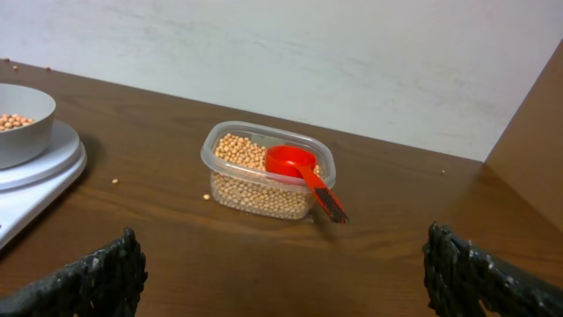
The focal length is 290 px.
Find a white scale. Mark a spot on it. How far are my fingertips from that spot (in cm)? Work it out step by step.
Where the fingertips would meet: at (278, 261), depth ≈ 9.5 cm
White scale: at (33, 181), depth ≈ 27.9 cm
Ahead = object depth − fingertip depth = 27.9 − 9.5 = 18.4 cm
Right of the fingertips ≈ -24.1 cm
Down from the fingertips ≈ -1.0 cm
Distance = √(ahead² + right² + down²) = √(18.4² + (-24.1)² + (-1.0)²) = 30.3 cm
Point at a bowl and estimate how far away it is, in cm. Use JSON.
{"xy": [24, 140], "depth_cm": 26.1}
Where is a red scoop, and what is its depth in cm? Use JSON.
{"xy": [294, 164], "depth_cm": 32.9}
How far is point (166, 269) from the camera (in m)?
0.265
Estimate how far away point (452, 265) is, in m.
0.077
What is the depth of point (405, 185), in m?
0.495
